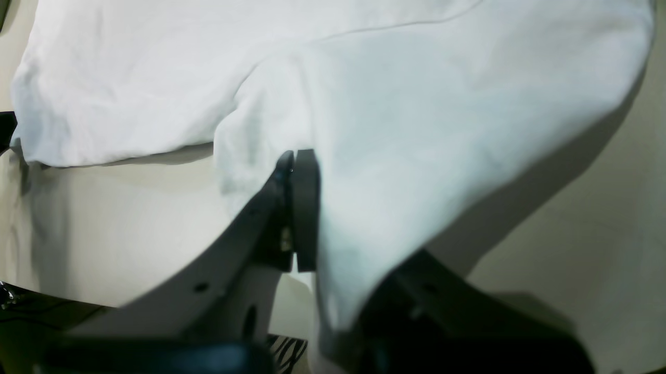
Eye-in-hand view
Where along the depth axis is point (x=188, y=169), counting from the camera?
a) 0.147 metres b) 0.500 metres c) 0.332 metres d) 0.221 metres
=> d)
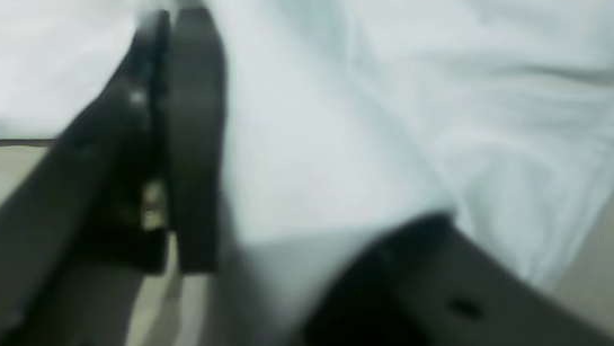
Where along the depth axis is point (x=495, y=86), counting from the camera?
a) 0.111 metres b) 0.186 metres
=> b)
